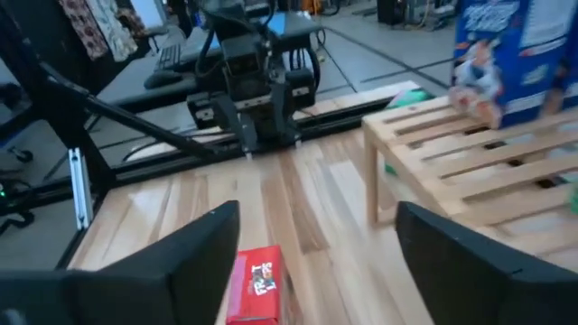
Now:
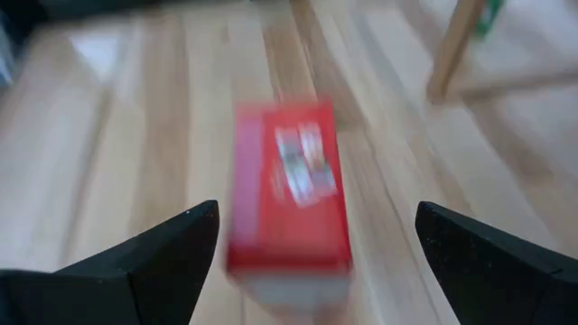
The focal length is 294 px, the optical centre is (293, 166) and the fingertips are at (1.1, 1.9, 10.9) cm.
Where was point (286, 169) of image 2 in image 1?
[254, 282]
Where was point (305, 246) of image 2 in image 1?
[259, 316]
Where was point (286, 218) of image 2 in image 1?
[252, 301]
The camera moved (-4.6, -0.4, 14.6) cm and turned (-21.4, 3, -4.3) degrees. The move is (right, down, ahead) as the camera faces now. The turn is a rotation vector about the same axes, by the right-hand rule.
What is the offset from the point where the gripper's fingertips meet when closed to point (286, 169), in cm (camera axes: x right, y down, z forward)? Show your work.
Match in image 1: (254, 282)
Lens distortion: small
Corrected for the turn = (254, 282) rotated by (21.4, -3, 4.3) degrees = (237, 164)
Disparity in x = 237 - 286 = -49 px
Pixels from centre = 237 - 293 = -56 px
Depth = (focal length × move right - pixels from centre × move ahead) / disparity = (294 × (-4.6) - (-56) × 14.6) / (-49) = (-1352.4 - (-817.6)) / (-49) = -534.8 / (-49) = 10.9 cm
Right of the camera = (x - centre x) × depth / focal length = (286 - 293) × 10.9 / 294 = -0.3 cm
Down from the camera = (y - centre y) × depth / focal length = (169 - 166) × 10.9 / 294 = 0.1 cm
From the fingertips = (right, down, depth) - fingertips = (-0.3, 0.1, 10.9) - (1.1, 1.9, 10.9) = (-1.4, -1.8, 0.0) cm
Between the fingers? maybe
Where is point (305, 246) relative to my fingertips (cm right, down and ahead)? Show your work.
Match in image 1: (259, 316)
Lens distortion: small
Corrected for the turn = (259, 316) rotated by (21.4, -3, 4.3) degrees = (241, 193)
Disparity in x = 241 - 305 = -64 px
Pixels from centre = 241 - 293 = -52 px
Depth = (focal length × move right - pixels from centre × move ahead) / disparity = (294 × (-4.6) - (-52) × 14.6) / (-64) = (-1352.4 - (-759.2)) / (-64) = -593.2 / (-64) = 9.3 cm
Right of the camera = (x - centre x) × depth / focal length = (305 - 293) × 9.3 / 294 = 0.4 cm
Down from the camera = (y - centre y) × depth / focal length = (246 - 166) × 9.3 / 294 = 2.5 cm
From the fingertips = (right, down, depth) - fingertips = (0.4, 2.5, 9.3) - (1.1, 1.9, 10.9) = (-0.7, 0.6, -1.6) cm
Between the fingers? yes
